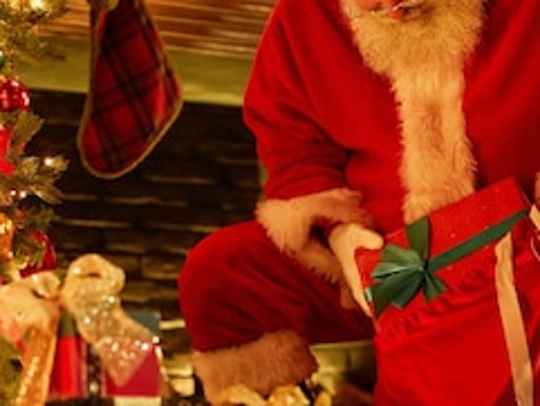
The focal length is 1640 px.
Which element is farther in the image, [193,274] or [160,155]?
[160,155]

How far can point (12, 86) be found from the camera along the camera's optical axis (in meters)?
2.92

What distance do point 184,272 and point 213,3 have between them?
5.26 feet

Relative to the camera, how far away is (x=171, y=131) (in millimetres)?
4792

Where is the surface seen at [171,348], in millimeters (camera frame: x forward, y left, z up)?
(4443, 267, -395)

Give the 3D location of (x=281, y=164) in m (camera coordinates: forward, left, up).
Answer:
(2.84, -0.02, 0.07)

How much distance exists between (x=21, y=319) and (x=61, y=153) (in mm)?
2548

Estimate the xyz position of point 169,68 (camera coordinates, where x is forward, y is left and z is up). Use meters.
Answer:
(3.92, 0.24, 0.32)

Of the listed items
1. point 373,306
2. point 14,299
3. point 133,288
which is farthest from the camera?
point 133,288

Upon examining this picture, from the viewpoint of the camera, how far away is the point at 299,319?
2.82 metres

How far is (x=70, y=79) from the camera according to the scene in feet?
14.7

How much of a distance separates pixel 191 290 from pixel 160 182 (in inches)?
73.5

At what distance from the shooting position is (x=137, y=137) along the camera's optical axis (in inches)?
154

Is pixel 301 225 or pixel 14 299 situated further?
pixel 301 225

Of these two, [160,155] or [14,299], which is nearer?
[14,299]

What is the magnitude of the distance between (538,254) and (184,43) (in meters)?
2.29

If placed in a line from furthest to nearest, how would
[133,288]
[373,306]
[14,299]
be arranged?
[133,288] > [373,306] > [14,299]

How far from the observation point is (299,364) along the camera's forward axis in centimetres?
281

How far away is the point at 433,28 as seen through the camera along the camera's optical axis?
268cm

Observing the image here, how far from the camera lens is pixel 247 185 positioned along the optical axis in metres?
4.94

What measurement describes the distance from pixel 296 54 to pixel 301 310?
0.44 metres

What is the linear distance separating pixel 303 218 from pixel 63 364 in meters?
0.96

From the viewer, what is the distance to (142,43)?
3.84 meters
